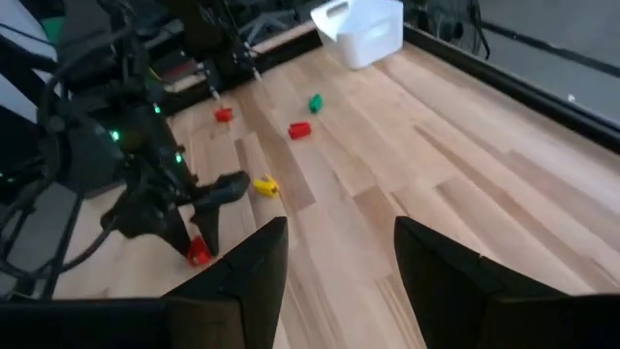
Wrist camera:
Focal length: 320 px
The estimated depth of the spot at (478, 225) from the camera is thirty-three centimetres.
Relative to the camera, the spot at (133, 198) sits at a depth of thirty-one centimetres.
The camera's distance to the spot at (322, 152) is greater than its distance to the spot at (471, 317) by forty-three centimetres.
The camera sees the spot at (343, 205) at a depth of forty-one centimetres.
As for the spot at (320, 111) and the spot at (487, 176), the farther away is the spot at (320, 111).
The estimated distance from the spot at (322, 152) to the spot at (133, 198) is twenty-seven centimetres.
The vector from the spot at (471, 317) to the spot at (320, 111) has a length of fifty-three centimetres.
